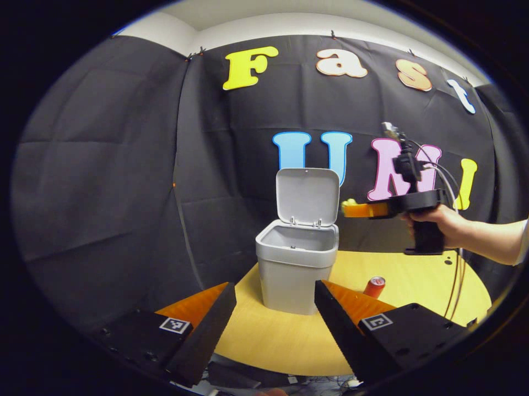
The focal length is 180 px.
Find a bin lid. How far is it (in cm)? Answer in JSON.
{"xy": [306, 185], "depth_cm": 51.2}
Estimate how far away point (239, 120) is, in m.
0.714
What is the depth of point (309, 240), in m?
0.568
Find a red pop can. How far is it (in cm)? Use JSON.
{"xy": [377, 282], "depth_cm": 44.1}
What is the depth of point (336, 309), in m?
0.087
